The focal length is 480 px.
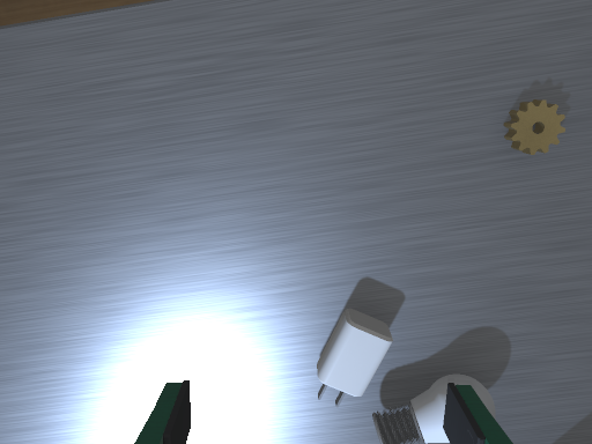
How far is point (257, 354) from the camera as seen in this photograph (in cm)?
31.7

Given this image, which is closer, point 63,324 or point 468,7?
point 468,7

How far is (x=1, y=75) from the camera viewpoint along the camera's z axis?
27.4cm

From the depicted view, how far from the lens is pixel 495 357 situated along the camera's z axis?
313 mm

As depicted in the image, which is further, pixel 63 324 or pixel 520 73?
pixel 63 324

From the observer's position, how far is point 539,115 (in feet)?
0.86

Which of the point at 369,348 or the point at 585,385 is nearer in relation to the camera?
the point at 369,348

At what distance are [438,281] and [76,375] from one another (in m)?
0.25

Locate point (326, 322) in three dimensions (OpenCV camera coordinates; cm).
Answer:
(2.0, 6.5, 30.9)

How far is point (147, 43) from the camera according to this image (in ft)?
0.88

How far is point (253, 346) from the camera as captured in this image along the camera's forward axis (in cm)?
31.5

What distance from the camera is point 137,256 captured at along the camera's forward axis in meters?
0.30

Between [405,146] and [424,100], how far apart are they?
2.8cm

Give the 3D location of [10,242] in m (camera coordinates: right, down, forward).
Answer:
(-0.179, 0.013, 0.300)

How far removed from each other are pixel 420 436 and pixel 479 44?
232mm

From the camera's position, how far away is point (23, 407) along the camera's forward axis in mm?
331

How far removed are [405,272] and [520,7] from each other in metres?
0.16
